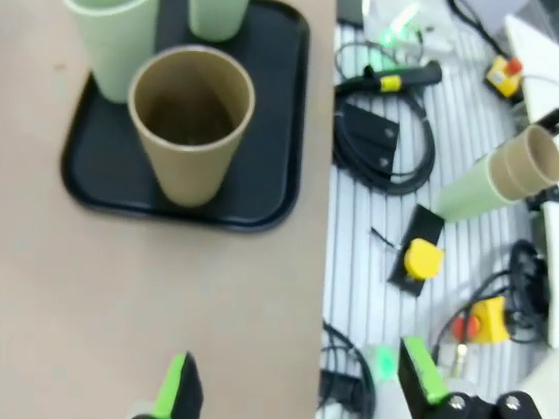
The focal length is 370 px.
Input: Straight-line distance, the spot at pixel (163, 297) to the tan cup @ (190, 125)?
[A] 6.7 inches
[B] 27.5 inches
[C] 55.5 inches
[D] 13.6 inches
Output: A
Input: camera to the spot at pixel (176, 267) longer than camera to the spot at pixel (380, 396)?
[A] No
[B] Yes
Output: A
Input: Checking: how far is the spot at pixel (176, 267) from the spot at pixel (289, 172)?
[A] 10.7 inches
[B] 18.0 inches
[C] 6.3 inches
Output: C
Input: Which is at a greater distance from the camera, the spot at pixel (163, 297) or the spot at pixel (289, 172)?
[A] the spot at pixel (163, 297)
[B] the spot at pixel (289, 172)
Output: B
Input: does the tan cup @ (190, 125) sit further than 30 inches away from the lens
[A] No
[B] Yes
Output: A
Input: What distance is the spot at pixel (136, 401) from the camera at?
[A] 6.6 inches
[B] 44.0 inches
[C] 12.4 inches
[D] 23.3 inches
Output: C
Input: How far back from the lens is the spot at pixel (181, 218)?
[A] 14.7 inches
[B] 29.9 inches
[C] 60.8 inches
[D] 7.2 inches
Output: A
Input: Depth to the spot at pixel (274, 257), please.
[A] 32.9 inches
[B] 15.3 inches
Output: B
